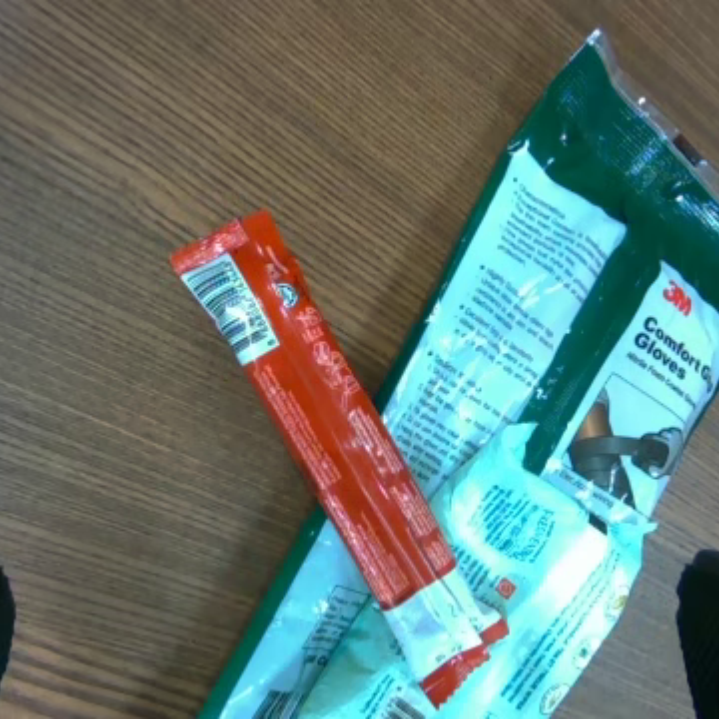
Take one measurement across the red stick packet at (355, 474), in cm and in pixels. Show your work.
Physical size ≈ 15.1 cm
Opposite edges: (216, 232), (469, 671)
Apparent size = √((469 - 216)² + (671 - 232)²) = 507 px
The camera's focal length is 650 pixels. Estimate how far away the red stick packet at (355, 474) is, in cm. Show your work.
Depth = focal length · physical size / apparent size = 650 · 15.1 / 507 = 19.4 cm
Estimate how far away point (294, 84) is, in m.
0.198
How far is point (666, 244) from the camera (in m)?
0.242
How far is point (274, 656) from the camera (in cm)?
20.6
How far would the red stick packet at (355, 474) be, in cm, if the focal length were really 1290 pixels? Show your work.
Depth = focal length · physical size / apparent size = 1290 · 15.1 / 507 = 38.4 cm
